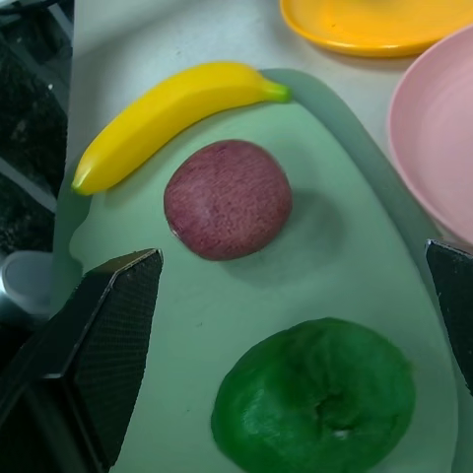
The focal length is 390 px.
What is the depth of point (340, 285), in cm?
19.3
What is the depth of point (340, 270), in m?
0.20
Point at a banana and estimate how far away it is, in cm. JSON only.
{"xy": [208, 89], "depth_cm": 26.8}
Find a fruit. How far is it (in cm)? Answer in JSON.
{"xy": [317, 399], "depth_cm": 12.3}
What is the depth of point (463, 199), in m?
0.20
